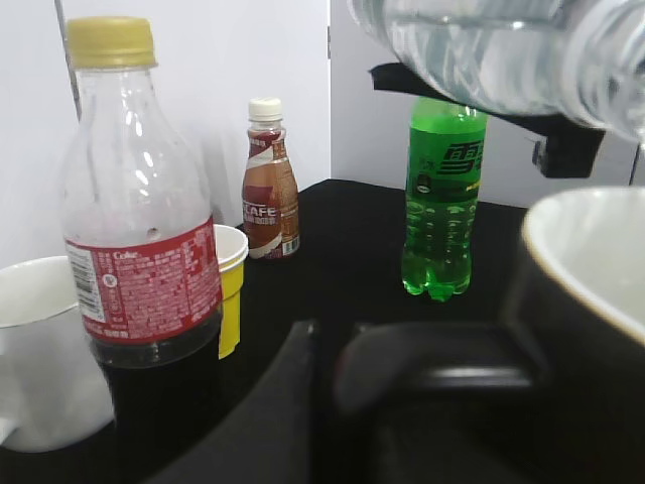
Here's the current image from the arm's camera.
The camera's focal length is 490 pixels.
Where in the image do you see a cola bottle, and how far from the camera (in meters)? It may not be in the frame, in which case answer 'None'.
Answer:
(142, 253), 0.196 m
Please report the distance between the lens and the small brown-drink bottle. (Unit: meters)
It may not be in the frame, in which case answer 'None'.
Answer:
0.483
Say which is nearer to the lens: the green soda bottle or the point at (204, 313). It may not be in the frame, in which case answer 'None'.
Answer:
point at (204, 313)
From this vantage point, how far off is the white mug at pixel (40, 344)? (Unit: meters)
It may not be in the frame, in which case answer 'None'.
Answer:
0.275
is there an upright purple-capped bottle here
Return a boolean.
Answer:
False
